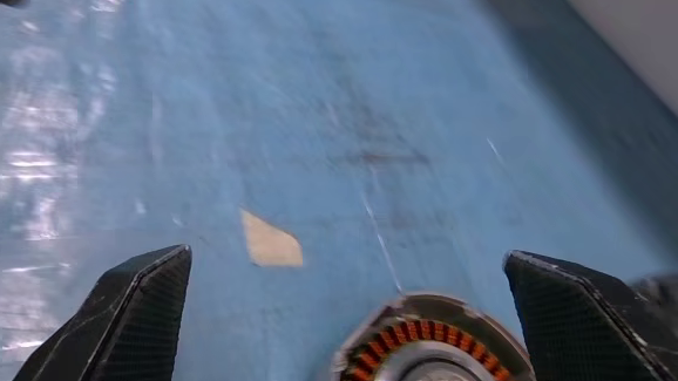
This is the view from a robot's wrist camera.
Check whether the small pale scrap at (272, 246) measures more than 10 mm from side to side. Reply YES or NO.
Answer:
YES
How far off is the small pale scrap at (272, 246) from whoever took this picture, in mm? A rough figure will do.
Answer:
204 mm
